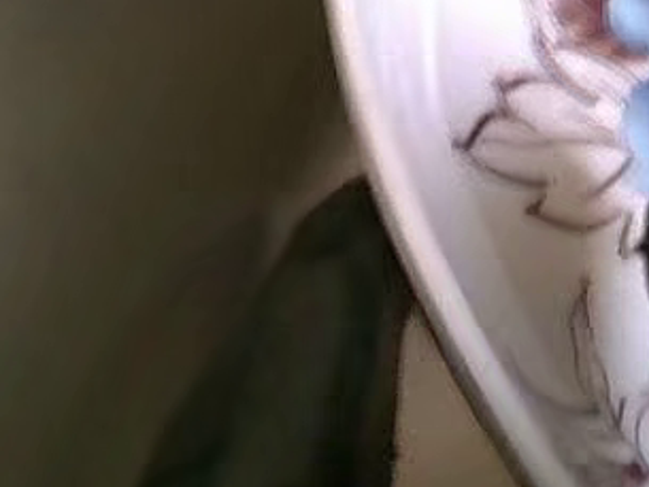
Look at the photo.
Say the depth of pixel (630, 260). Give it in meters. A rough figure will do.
0.11 meters
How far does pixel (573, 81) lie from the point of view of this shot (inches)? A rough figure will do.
5 inches
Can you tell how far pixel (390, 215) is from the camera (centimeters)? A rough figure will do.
8 centimeters
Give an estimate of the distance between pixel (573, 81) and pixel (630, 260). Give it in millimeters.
28 millimeters
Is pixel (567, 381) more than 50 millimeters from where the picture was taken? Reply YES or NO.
YES
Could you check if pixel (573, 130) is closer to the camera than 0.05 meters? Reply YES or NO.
NO
